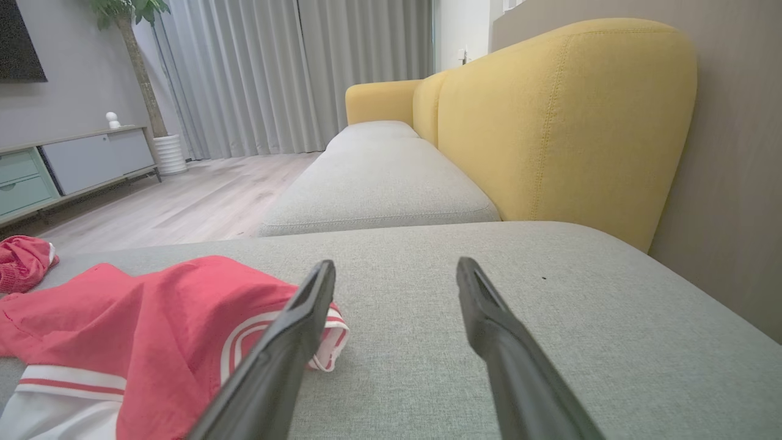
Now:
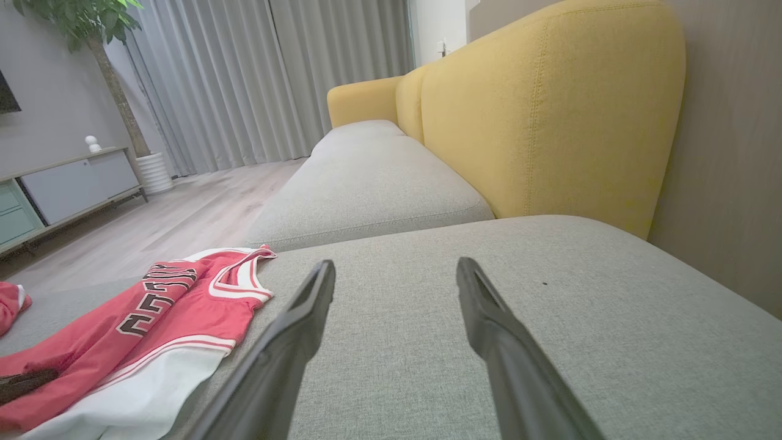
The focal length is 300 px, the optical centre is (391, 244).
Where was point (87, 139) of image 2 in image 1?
[107, 115]
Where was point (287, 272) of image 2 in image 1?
[306, 251]
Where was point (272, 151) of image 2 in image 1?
[287, 143]
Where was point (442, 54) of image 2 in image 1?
[463, 61]
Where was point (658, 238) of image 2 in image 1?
[657, 255]
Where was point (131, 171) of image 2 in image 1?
[147, 150]
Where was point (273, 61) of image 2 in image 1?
[295, 54]
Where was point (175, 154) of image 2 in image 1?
[191, 137]
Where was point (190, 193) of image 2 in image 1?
[203, 177]
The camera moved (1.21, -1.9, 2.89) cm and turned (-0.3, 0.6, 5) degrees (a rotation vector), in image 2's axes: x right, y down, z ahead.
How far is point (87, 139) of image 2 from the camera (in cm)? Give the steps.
Match in image 1: (107, 115)
Lens distortion: too large to triangulate
Estimated depth: about 239.4 cm
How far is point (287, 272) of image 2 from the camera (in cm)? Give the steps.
Match in image 1: (306, 251)
Lens distortion: small
Without the rotation = (306, 251) rotated by (0.3, -0.6, -5) degrees = (303, 257)
Shift in x = 303 - 287 = 16 px
Pixels from centre = 303 - 391 = -88 px
Depth = (focal length * move right - pixels from centre * move ahead) / shift = (300 * 1.21 - (-88) * 2.89) / 16 = (363 - (-254.32)) / 16 = 617.32 / 16 = 38.6 cm
